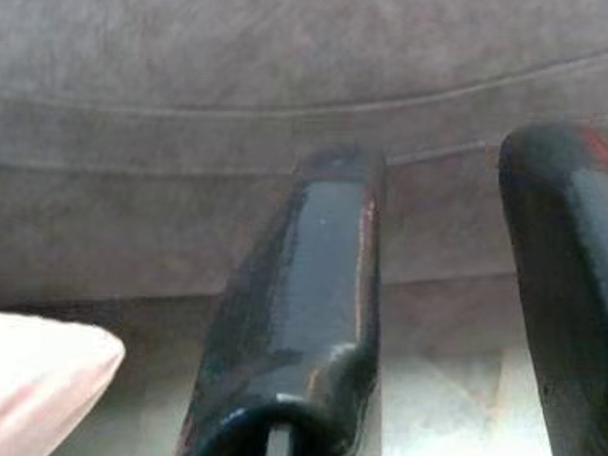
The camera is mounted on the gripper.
Q: What's the z-distance of pixel (x=505, y=402) from the camera? Answer in inches. Roughly is fine.
A: 26 inches.
Q: What's the camera's distance to pixel (x=192, y=177)? Answer in inches. Roughly is fine.
A: 16 inches.
Q: Seen from the camera, which is farther off, pixel (x=407, y=445) or pixel (x=453, y=69)?
A: Pixel (x=407, y=445).
Q: i need the depth for pixel (x=447, y=17)
Answer in inches. Roughly is fine.
A: 16 inches.
Q: How much distance separates the camera from pixel (x=28, y=192)? Answer in inches. Roughly is fine.
A: 16 inches.
